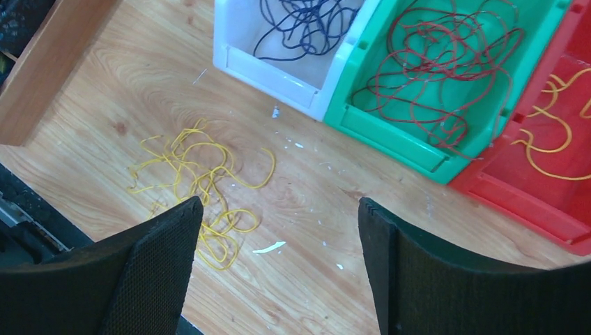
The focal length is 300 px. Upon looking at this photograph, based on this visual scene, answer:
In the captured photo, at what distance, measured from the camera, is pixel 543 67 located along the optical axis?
0.211 m

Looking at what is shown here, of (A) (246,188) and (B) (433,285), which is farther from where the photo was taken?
(A) (246,188)

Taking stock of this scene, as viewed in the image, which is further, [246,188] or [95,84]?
[95,84]

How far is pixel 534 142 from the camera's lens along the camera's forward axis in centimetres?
27.9

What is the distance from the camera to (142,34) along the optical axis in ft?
1.100

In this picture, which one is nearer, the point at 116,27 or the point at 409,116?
the point at 409,116

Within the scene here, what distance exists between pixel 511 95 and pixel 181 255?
23.7cm

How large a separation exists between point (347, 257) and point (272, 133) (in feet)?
0.471

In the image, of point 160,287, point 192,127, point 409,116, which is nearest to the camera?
point 160,287

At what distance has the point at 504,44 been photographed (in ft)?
0.842

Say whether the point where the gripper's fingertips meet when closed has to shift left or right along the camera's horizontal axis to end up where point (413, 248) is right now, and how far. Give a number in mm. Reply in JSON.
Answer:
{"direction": "right", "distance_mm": 40}

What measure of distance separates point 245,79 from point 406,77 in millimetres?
157

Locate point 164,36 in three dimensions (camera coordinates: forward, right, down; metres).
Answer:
(0.332, -0.143, -0.144)

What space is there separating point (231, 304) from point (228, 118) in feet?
0.622

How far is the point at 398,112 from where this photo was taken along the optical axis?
11.52 inches

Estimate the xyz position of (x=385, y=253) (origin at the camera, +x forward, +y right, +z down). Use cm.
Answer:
(10.6, 3.3, 3.1)

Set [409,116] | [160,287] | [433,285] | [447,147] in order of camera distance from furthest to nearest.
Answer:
1. [409,116]
2. [447,147]
3. [160,287]
4. [433,285]

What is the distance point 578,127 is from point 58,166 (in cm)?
53.4

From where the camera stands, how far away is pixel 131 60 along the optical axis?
0.334 meters

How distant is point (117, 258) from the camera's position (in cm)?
7.6

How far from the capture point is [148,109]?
1.073 ft

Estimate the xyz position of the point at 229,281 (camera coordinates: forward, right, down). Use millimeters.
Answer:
(302, -64, 117)

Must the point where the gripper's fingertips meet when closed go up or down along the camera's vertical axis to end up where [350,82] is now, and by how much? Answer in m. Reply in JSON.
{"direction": "up", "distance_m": 0.085}

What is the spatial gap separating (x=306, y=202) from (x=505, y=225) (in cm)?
18.8

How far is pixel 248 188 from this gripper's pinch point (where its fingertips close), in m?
0.163

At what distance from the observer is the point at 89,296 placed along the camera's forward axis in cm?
6.5

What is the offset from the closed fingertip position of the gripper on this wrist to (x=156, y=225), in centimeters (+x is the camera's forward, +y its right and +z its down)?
(-4.7, -4.1, 0.1)
